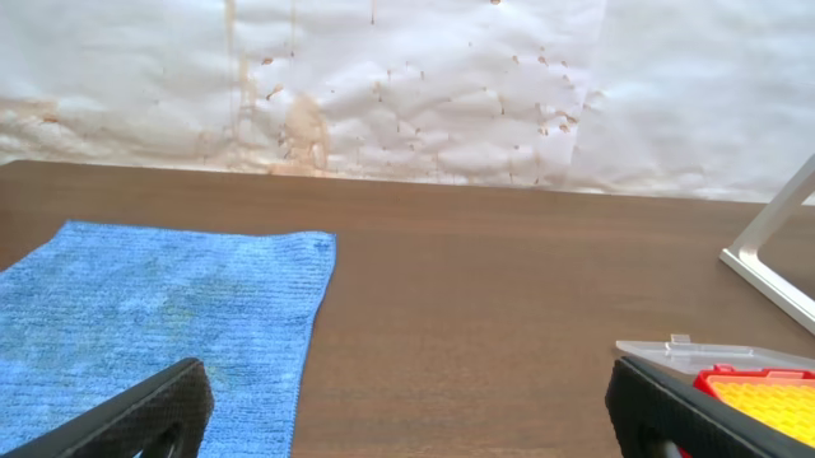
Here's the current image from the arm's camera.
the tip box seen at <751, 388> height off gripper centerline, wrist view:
down: 4.8 inches
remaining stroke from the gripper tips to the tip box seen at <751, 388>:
4.8 inches
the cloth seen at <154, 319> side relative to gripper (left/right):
left
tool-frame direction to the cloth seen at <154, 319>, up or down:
down
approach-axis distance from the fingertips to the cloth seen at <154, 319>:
7.2 inches
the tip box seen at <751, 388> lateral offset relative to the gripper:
right: 8.2 inches
